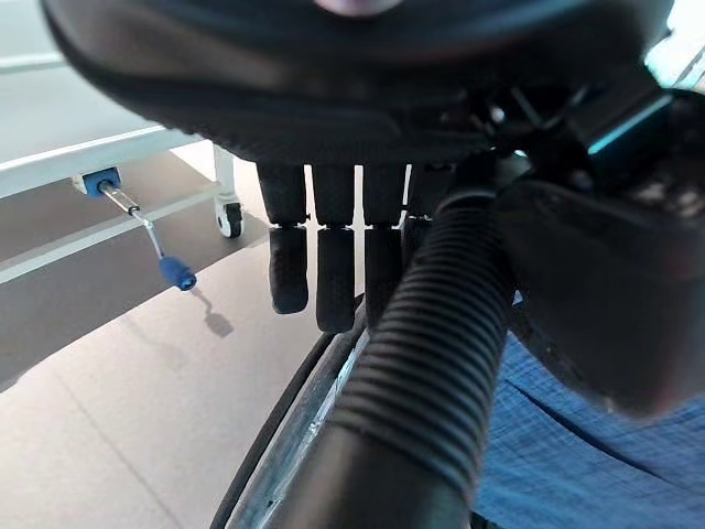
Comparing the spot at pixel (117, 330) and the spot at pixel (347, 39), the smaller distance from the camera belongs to the spot at pixel (347, 39).
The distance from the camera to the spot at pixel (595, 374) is 2.4 inches.
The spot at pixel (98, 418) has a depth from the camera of 22.9 inches.
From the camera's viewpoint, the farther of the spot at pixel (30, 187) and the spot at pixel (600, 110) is the spot at pixel (30, 187).
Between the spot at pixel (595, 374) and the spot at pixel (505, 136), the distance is 1.8 inches.
